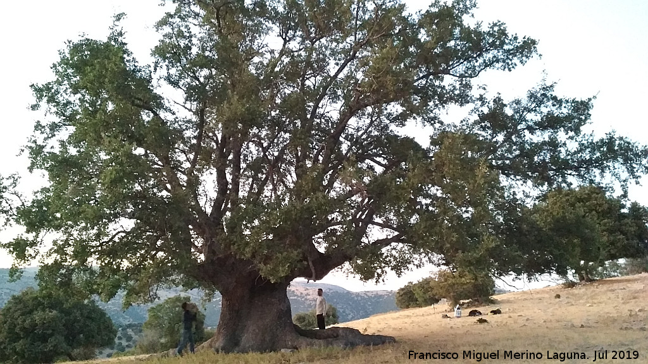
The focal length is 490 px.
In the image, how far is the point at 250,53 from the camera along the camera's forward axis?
14.1 metres

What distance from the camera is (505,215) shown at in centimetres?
1325

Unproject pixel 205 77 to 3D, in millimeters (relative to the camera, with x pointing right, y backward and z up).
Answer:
(-3138, -12852, 2770)

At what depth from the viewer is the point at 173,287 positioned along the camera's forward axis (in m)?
13.9

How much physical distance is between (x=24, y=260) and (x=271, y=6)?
9.52 meters

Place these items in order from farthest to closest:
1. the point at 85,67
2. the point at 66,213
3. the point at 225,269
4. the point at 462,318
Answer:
1. the point at 462,318
2. the point at 225,269
3. the point at 85,67
4. the point at 66,213

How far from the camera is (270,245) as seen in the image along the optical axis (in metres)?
11.2

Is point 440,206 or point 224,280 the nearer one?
point 440,206

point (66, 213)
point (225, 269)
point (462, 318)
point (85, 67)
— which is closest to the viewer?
point (66, 213)

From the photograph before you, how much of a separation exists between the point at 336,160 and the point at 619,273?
7059 cm

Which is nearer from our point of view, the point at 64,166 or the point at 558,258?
the point at 64,166

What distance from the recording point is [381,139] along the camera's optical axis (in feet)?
47.8

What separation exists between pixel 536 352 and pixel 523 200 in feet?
15.1

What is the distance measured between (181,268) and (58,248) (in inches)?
103

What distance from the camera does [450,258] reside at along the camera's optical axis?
38.6 feet

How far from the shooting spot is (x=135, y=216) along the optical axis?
35.4 feet

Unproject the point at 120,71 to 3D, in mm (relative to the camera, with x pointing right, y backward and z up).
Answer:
(-4802, -11469, 2621)

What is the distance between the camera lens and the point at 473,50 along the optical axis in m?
14.6

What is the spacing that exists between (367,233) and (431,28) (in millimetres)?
5927

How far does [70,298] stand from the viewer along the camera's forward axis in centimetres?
1256

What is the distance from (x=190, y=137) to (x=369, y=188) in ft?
17.7

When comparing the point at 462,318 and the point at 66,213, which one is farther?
the point at 462,318

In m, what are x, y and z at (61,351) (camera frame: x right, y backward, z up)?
(-13.28, -24.55, -8.58)
